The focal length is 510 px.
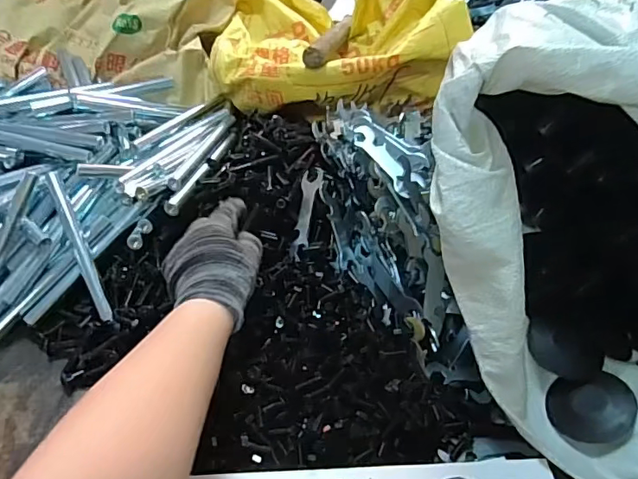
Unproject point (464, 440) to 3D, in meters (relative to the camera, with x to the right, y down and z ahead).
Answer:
(0.130, 0.181, 0.455)

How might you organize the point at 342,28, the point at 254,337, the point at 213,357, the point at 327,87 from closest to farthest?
the point at 213,357 < the point at 254,337 < the point at 327,87 < the point at 342,28

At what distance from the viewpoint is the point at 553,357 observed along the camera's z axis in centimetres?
47.4

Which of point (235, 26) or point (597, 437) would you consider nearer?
point (597, 437)

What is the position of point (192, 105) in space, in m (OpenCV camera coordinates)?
(-0.179, -0.189, 0.713)

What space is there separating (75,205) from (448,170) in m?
0.397

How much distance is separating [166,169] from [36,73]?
31.1cm

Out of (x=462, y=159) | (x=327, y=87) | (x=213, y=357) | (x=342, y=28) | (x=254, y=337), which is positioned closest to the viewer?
(x=213, y=357)

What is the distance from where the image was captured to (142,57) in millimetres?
711

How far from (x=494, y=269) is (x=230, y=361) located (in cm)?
24.2

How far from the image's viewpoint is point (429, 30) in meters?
0.614

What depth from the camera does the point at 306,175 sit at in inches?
20.59

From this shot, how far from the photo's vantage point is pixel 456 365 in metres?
0.485

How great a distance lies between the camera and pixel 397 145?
509mm

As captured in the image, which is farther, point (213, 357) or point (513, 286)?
point (513, 286)

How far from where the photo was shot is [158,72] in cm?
71.5

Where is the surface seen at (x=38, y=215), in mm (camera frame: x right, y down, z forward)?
(-305, -26, 542)

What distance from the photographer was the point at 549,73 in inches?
14.91

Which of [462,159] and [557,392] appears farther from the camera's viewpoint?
[557,392]

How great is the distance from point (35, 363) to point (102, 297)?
0.306 ft

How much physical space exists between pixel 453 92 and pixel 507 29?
115 mm

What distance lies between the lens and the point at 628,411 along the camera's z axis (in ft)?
1.432

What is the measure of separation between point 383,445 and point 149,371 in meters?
0.231
